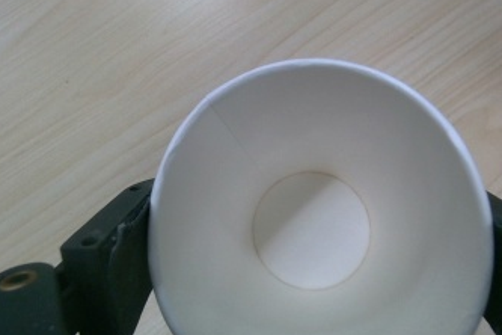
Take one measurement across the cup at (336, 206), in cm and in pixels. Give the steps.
Physical span ≈ 7.2 cm
Edge pixels: (151, 206), (489, 206)
Span in the image = 489 − 151 = 338 px
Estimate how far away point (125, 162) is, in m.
0.188
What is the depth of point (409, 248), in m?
0.086
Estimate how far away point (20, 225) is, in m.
0.182
